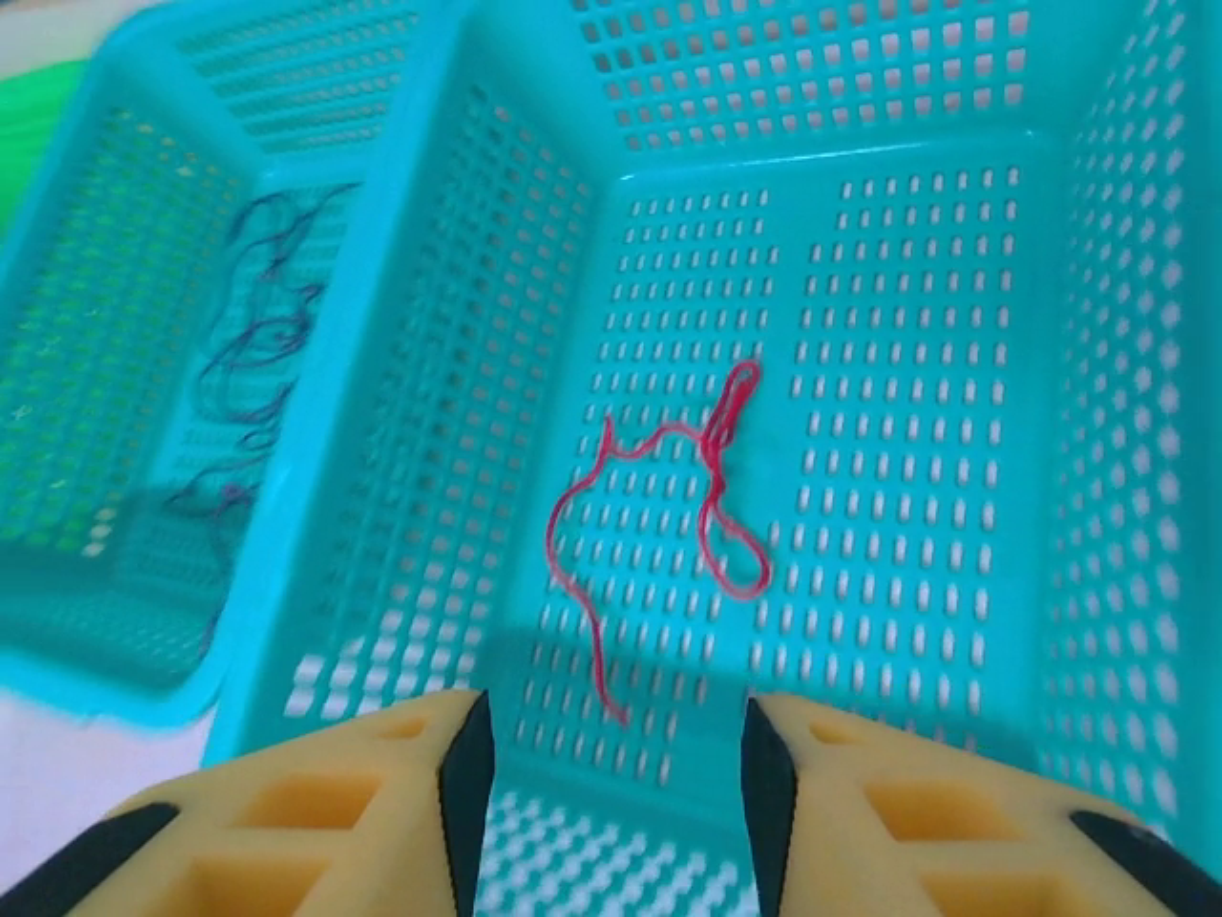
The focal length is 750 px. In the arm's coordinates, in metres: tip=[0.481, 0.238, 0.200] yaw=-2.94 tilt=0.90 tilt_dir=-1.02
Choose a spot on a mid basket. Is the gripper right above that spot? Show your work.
Mid basket: pixel (75, 384)
Where the gripper would land: (831, 738)
Offset right in the image ≈ -0.382 m
Offset up in the image ≈ 0.181 m
Image right, in the arm's axes = (cos(yaw), sin(yaw)) = (cos(-2.94), sin(-2.94)) = (-0.980, -0.200)
Image up, in the arm's axes = (-sin(yaw), cos(yaw)) = (0.200, -0.980)
Move = offset right · image right + offset up · image up = -0.382 · (-0.980, -0.200) + 0.181 · (0.200, -0.980) = (0.411, -0.101) m
Goal = tip + move = (0.481, 0.238) + (0.411, -0.101) = (0.892, 0.137) m
Distance to move = √(0.411² + (-0.101)²) = 0.423 m
Lined up (within 0.02 m)? 0.423 ≥ 0.02, so no
